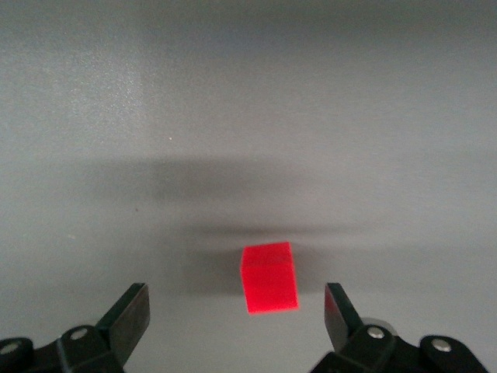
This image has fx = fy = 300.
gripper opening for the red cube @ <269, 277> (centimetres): 3.5
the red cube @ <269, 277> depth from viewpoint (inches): 7.7
